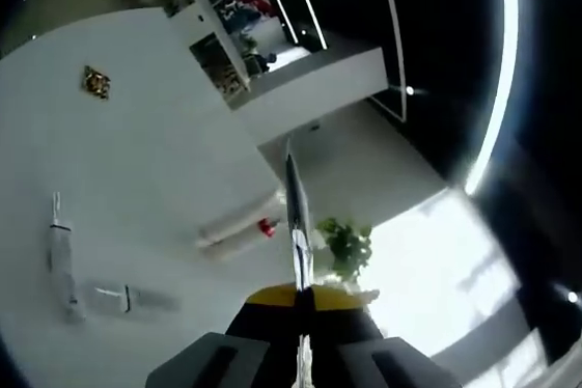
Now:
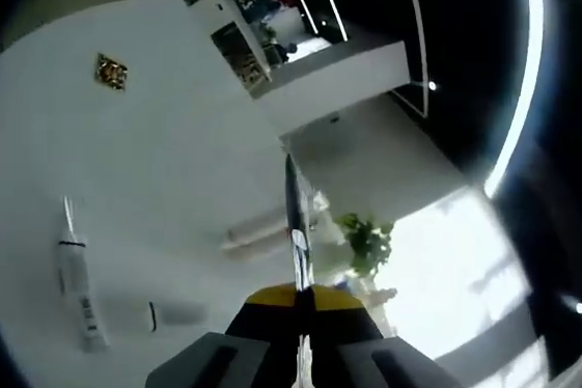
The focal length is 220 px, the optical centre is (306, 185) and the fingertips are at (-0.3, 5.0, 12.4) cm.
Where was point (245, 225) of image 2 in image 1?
[215, 224]
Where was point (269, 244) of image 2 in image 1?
[239, 241]
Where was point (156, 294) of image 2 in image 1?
[133, 280]
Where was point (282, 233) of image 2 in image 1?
[250, 230]
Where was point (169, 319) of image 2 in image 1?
[142, 301]
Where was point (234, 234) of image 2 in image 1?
[206, 232]
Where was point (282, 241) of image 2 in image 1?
[252, 238]
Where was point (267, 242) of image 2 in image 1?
[237, 239]
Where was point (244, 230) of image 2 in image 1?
[215, 228]
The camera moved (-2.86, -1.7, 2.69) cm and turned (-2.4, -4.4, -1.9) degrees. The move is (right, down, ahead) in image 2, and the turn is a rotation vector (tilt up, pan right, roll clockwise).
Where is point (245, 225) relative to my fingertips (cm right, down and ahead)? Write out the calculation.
Match in image 1: (215, 224)
Lens distortion: small
Without the rotation = (215, 224) rotated by (2.4, 4.4, 1.9) degrees = (234, 211)
Parallax in y = 211 - 225 = -14 px
Pixels from centre = 211 - 185 = 26 px
Depth = (focal length * move down - pixels from centre * move ahead) / parallax = (220 * (-1.7) - 26 * 2.69) / (-14) = (-374 - 69.94) / (-14) = -443.94 / (-14) = 31.7 cm
Right of the camera: about -9.2 cm
Down from the camera: about 6.0 cm
Offset = (right, down, depth) - fingertips = (-9.2, 6.0, 31.7) - (-0.3, 5.0, 12.4) = (-8.9, 1.0, 19.3) cm
Would closing now pinch that exact spot? no
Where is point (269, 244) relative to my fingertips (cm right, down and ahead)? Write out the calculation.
Match in image 1: (239, 241)
Lens distortion: too large to triangulate
Estimated depth: about 34.2 cm
Right of the camera: about -6.1 cm
Down from the camera: about 9.5 cm
Offset = (right, down, depth) - fingertips = (-6.1, 9.5, 34.2) - (-0.3, 5.0, 12.4) = (-5.8, 4.5, 21.8) cm
Would closing now pinch that exact spot? no
